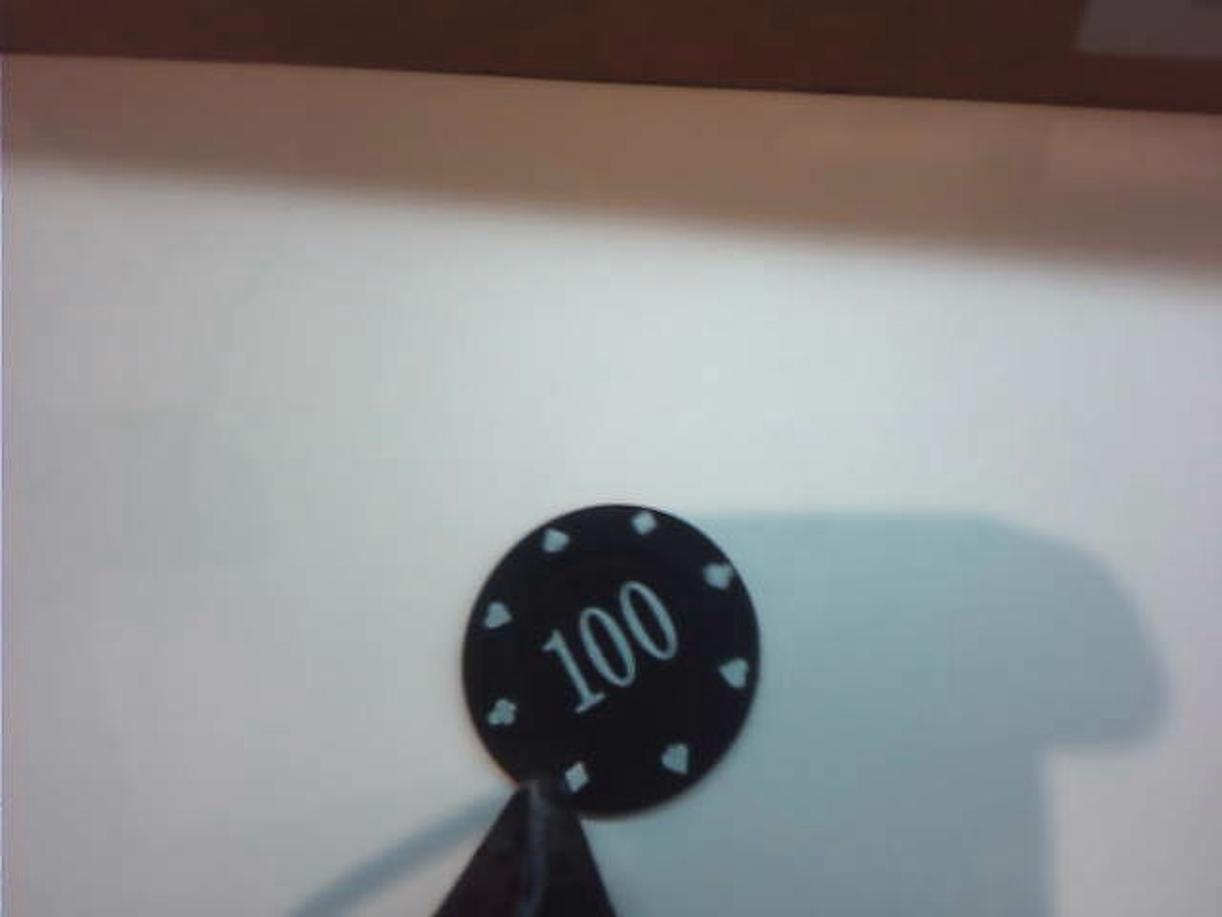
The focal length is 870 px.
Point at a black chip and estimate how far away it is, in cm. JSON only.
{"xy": [613, 648], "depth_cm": 11.2}
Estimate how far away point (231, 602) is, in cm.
12.7
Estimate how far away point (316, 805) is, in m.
0.114
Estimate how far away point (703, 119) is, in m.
0.141
